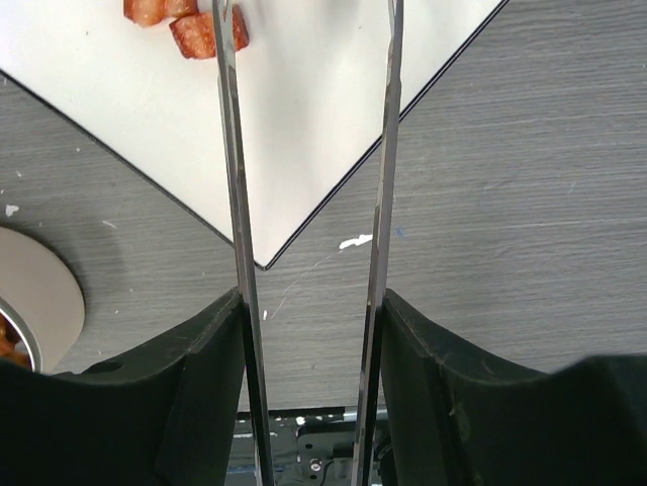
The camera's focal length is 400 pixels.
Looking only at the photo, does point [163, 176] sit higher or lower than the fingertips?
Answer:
Higher
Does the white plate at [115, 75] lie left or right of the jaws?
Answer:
Left
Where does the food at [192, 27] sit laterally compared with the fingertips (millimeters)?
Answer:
60 millimetres left
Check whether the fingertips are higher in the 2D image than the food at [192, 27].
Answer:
No
